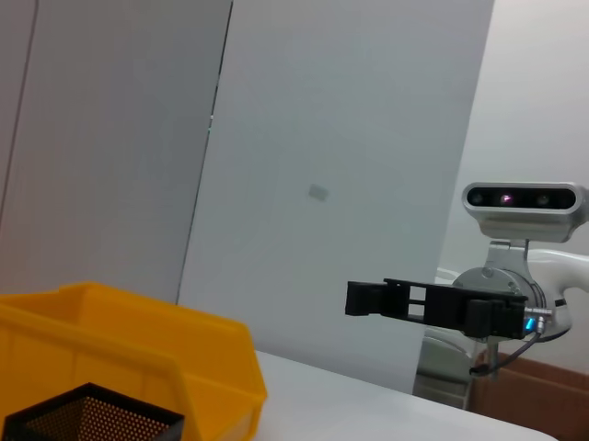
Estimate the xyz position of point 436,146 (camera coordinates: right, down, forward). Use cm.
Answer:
(21.9, -11.3, 83.1)

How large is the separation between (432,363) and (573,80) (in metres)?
1.310

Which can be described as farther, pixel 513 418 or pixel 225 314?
pixel 513 418

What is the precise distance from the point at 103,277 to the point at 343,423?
0.344 meters

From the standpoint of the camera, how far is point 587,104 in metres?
2.276

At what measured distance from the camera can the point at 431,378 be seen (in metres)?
2.443

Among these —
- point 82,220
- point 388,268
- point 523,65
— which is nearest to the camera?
point 82,220

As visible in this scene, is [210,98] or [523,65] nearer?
[210,98]

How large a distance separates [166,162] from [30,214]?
0.866ft

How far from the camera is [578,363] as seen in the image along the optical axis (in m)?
2.487

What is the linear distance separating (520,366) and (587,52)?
1340 millimetres

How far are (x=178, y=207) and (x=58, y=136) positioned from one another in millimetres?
298

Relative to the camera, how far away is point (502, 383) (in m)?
2.429

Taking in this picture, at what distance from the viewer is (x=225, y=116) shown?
0.907m

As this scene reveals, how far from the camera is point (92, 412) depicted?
1.150ft

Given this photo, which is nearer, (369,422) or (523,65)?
(369,422)

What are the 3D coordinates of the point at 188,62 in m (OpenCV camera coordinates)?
(-0.144, -0.232, 0.810)

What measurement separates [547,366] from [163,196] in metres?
2.155

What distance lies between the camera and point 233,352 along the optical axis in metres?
0.525

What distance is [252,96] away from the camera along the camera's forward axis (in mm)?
896

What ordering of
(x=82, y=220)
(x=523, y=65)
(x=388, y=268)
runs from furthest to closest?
(x=523, y=65)
(x=388, y=268)
(x=82, y=220)

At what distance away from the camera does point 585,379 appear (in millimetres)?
2399

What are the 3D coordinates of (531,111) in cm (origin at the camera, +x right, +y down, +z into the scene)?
(100.2, -46.1, 233.4)
